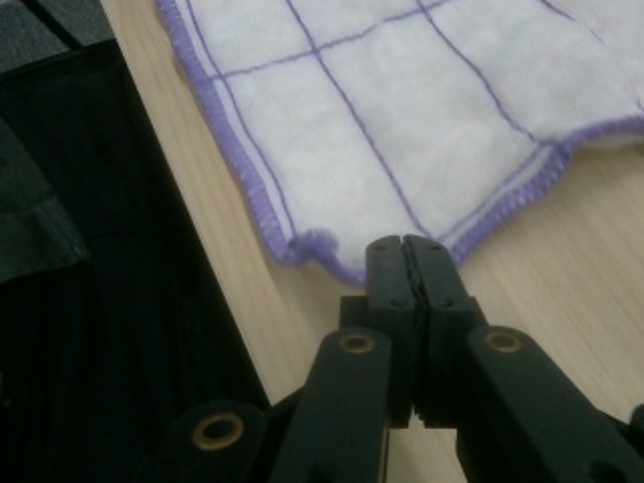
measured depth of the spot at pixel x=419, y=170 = 0.143 metres.
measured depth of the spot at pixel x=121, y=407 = 0.205 metres.
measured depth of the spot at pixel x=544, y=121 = 0.137 metres.
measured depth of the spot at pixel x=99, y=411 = 0.203 metres.
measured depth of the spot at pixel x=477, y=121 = 0.148 metres.
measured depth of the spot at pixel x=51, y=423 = 0.199 metres.
